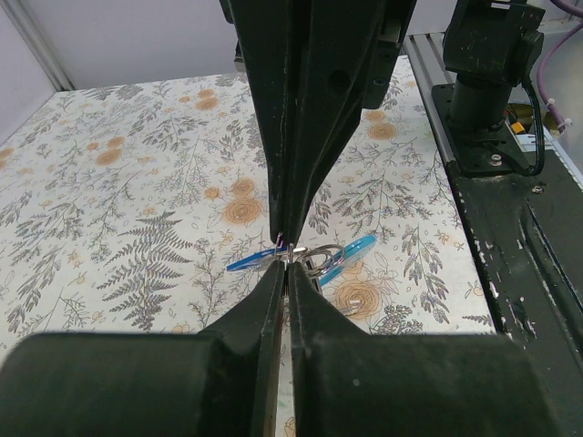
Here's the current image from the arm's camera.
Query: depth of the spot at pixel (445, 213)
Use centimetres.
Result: 36.8 cm
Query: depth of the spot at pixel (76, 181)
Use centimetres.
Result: 50.2 cm
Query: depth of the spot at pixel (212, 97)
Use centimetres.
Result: 61.5 cm
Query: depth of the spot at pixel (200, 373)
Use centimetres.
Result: 3.2 cm
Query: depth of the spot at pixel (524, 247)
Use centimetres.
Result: 32.6 cm
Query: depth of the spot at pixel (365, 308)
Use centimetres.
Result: 30.9 cm
